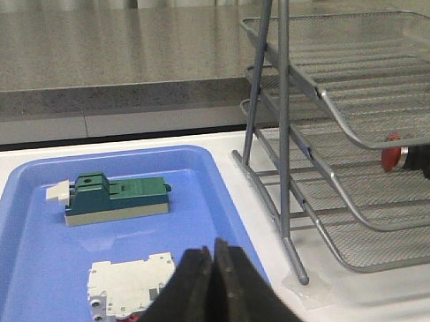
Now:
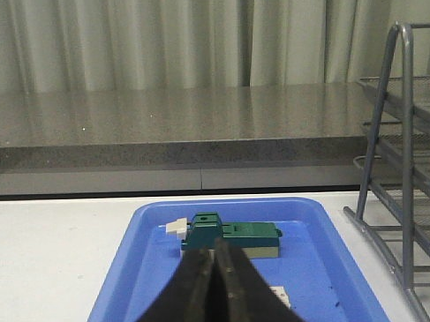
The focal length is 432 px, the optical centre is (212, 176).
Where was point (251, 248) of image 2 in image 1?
[140, 207]
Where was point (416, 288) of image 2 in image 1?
[292, 234]
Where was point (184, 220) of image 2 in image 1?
[65, 183]
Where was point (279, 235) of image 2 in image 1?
[168, 190]
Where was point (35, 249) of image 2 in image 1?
out of view
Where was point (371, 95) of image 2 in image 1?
[254, 41]
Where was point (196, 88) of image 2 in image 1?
[76, 11]
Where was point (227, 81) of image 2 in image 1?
[111, 1]
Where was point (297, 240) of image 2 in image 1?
[187, 191]
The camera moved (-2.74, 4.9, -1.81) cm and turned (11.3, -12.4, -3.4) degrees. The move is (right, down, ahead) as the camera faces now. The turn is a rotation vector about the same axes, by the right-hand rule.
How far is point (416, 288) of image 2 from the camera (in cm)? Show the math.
In image 1: (292, 234)
Lens distortion: small
Without the rotation = (292, 234) rotated by (-11.3, 12.4, 3.4) degrees = (395, 340)
Shift in y = 340 − 288 = 52 px
Pixels from centre = 340 − 176 = 164 px
Depth = (focal length × move down − pixels from centre × move ahead) / shift = (432 × 4.9 − 164 × (-1.81)) / 52 = (2116.8 − (-296.84)) / 52 = 2413.64 / 52 = 46.4 cm
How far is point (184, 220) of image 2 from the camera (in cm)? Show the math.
In image 1: (65, 183)
Lens distortion: small
Without the rotation = (65, 183) rotated by (-11.3, 12.4, 3.4) degrees = (159, 262)
Shift in y = 262 − 220 = 42 px
Pixels from centre = 262 − 176 = 86 px
Depth = (focal length × move down − pixels from centre × move ahead) / shift = (432 × 4.9 − 86 × (-1.81)) / 42 = (2116.8 − (-155.66)) / 42 = 2272.46 / 42 = 54.1 cm
